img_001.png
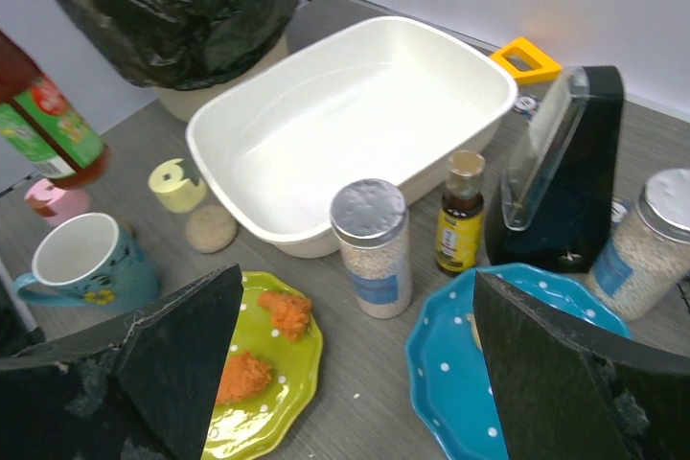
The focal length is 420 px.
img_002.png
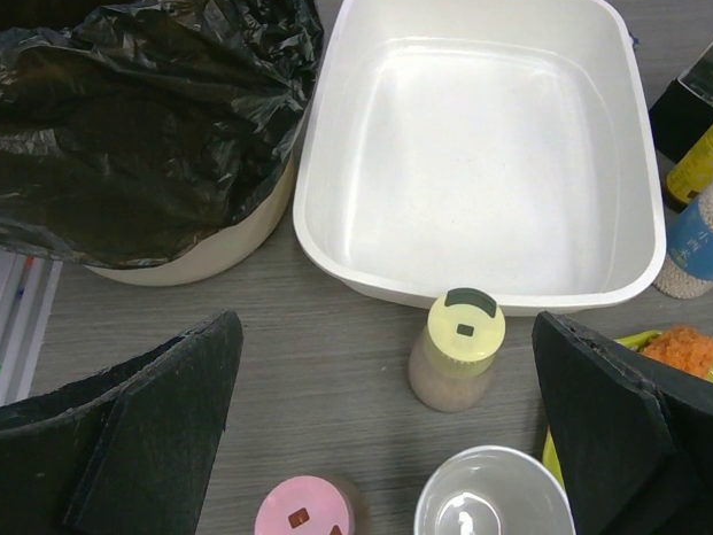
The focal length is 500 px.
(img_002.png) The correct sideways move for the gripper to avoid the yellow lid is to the left.
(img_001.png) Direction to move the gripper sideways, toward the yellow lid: left.
